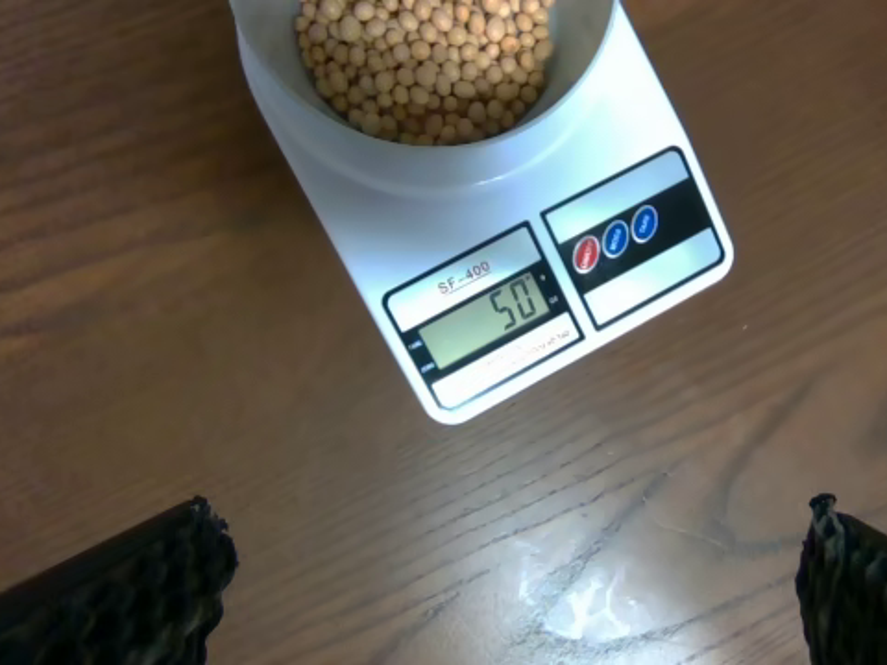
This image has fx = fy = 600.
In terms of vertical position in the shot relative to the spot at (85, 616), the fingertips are further up.
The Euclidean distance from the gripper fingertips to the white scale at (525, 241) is 0.167 m.
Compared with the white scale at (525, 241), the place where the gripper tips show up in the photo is lower.
